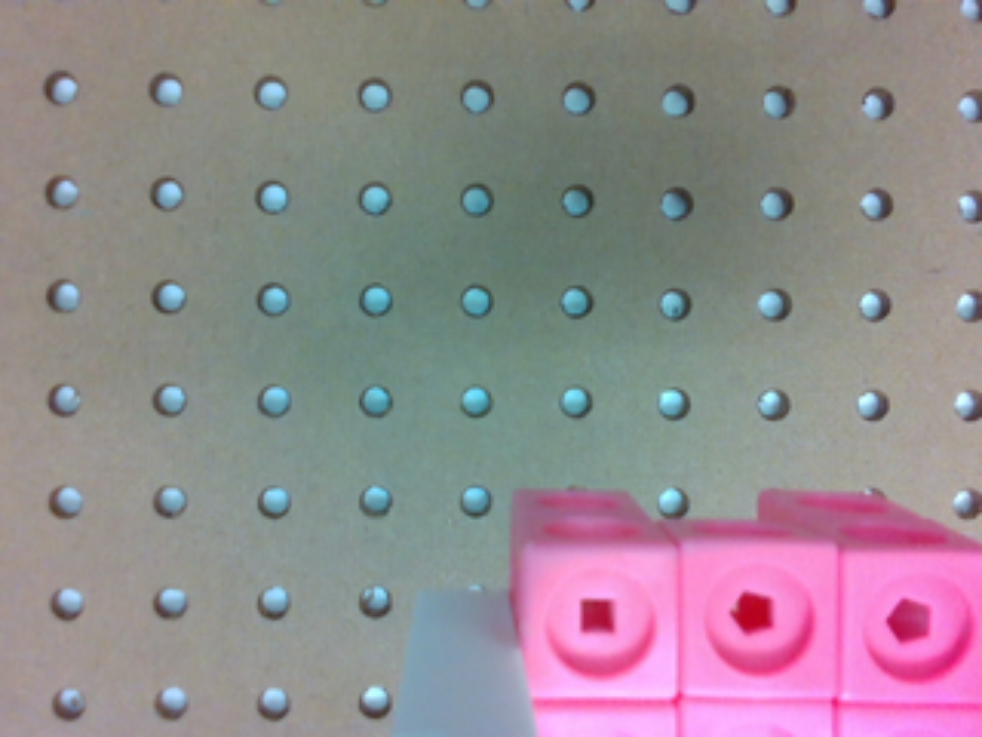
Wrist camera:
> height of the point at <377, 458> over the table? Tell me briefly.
Measured up from the table, the point at <377, 458> is at 0.0 cm.
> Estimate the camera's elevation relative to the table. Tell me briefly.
The lens's height over the table is 23.8 cm.
